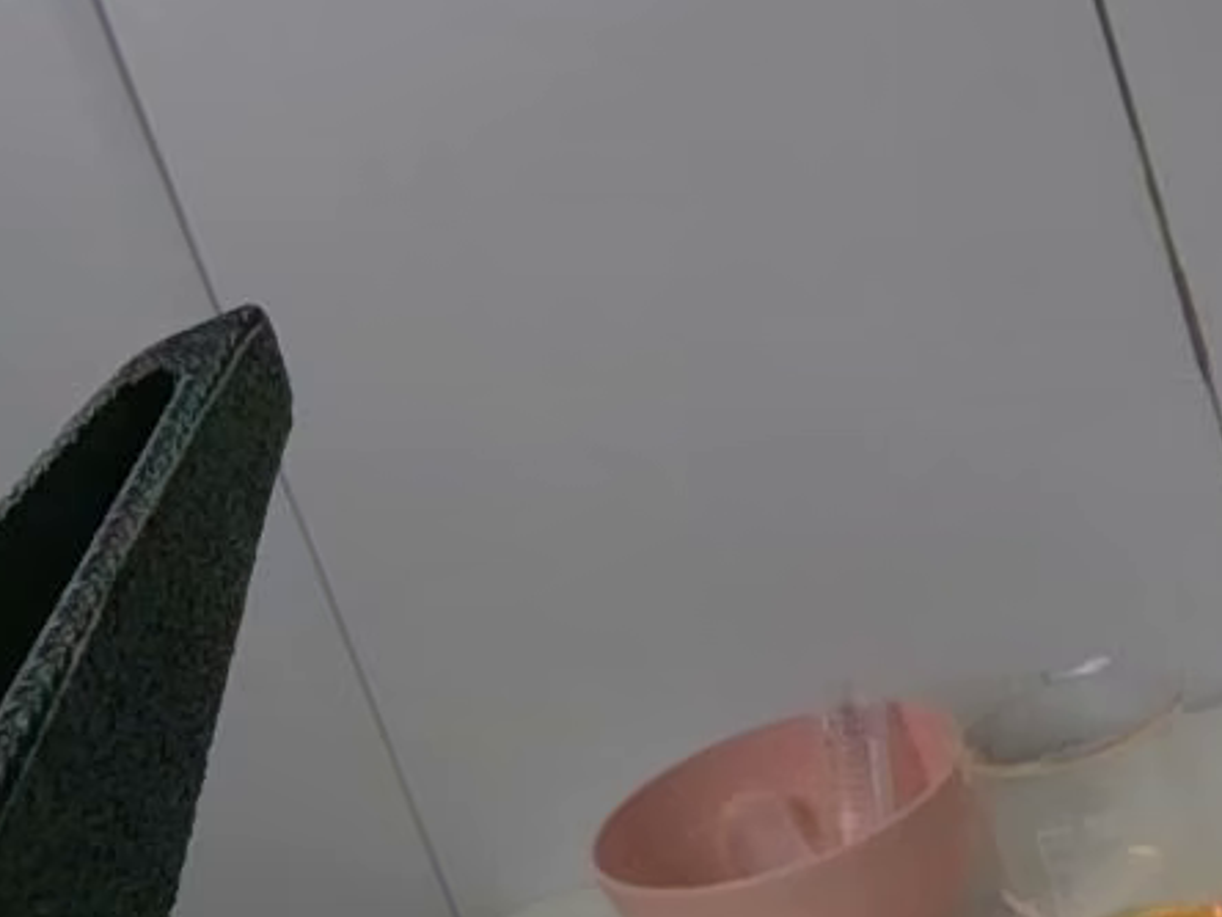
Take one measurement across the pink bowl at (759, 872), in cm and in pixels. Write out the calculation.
Real size ≈ 13.2 cm
Edge pixels: (617, 908), (974, 819)
Size in pixels = √((974 − 617)² + (908 − 819)²) = 368 px
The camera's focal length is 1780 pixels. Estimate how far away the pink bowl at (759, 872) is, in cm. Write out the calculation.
Depth = focal length × real size / size in pixels = 1780 × 13.2 / 368 = 63.8 cm
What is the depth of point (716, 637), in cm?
80.4
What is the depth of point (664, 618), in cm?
80.2
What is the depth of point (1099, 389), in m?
0.777
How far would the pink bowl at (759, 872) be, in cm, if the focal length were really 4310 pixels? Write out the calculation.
Depth = focal length × real size / size in pixels = 4310 × 13.2 / 368 = 154.6 cm
